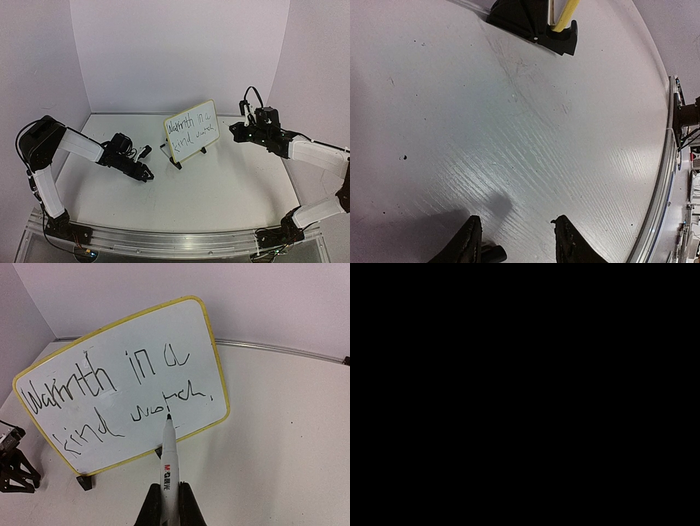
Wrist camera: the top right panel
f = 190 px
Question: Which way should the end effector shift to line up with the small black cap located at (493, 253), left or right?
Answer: It's left for the small black cap located at (493, 253).

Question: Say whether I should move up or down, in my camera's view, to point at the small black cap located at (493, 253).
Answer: It has to go down to point at the small black cap located at (493, 253).

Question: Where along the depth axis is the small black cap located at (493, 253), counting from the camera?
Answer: Maybe 3.7 in.

